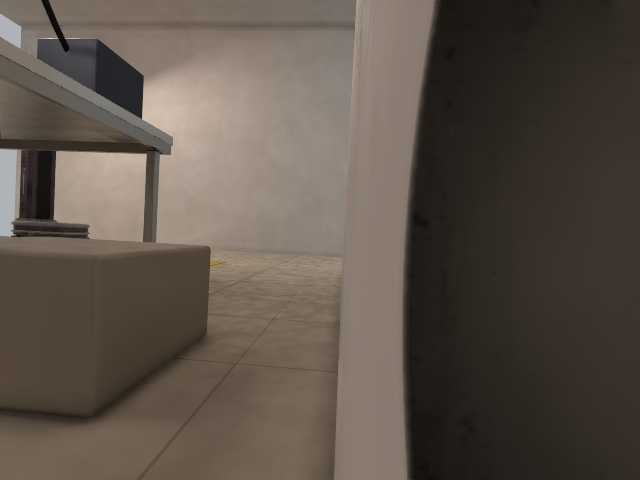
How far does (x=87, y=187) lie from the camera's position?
3.932 meters

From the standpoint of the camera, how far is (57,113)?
5.044 feet

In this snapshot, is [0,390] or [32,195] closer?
[0,390]

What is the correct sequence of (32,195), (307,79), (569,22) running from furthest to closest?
1. (307,79)
2. (32,195)
3. (569,22)

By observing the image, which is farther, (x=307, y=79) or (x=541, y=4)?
(x=307, y=79)

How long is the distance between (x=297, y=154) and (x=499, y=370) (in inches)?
147.58

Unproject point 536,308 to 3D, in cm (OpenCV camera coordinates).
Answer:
(9.3, 2.9, 13.1)

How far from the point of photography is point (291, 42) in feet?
12.162

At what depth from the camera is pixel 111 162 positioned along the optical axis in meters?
3.903

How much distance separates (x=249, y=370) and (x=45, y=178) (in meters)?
3.178

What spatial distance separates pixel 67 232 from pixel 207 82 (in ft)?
7.790

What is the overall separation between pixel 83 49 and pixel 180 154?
2381 millimetres

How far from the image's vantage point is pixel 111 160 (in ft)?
12.803

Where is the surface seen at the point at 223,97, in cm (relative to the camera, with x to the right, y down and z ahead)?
(-119.4, -176.3, 378.0)

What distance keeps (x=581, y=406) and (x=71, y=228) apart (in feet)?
10.913

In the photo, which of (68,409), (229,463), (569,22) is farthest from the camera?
(68,409)

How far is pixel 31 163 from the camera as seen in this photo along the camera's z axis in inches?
100.20

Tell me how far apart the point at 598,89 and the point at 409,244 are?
0.947ft

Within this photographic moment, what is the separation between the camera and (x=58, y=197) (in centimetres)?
396.4

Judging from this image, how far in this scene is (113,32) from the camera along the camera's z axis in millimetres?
3878

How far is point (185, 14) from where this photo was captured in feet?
11.868

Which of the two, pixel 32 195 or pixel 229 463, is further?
pixel 32 195

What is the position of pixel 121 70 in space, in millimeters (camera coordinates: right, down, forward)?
(-1094, -934, 1683)
